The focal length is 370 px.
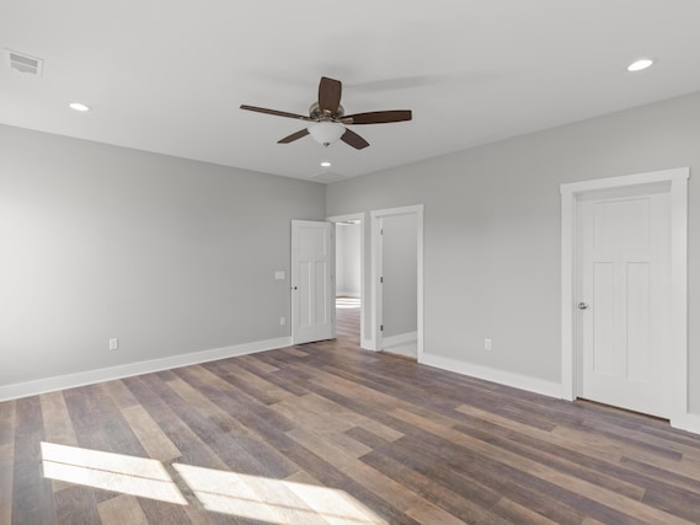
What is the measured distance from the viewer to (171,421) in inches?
125

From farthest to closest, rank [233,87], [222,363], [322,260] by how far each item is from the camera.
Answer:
[322,260] → [222,363] → [233,87]

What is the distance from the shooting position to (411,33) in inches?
88.6

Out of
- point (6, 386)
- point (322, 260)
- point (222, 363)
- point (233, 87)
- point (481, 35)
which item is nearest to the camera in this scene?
point (481, 35)

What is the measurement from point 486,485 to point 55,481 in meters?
2.75

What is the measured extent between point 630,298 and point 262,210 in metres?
4.69

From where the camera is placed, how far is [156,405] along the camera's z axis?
3.52 metres

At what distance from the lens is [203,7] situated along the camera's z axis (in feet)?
6.48

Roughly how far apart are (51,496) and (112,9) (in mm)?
2855

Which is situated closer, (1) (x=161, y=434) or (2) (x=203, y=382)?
(1) (x=161, y=434)

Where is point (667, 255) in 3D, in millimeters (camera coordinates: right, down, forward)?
(2764, -65, 3301)

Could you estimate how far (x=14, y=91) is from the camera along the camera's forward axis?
2.88 m

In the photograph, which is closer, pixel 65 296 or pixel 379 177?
pixel 65 296

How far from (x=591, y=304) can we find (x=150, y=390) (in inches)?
185

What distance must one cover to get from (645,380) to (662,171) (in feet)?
6.14

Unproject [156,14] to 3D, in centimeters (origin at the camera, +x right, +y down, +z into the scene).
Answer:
(-109, -139, 202)

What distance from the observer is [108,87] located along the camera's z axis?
2847 millimetres

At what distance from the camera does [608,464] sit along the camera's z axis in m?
2.59

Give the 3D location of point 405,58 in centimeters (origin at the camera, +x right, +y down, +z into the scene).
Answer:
(37, -140, 252)

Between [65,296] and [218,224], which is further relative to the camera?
[218,224]

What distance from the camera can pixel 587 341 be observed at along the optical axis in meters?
3.78

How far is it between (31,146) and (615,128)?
581 cm

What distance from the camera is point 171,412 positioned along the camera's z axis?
11.0 feet
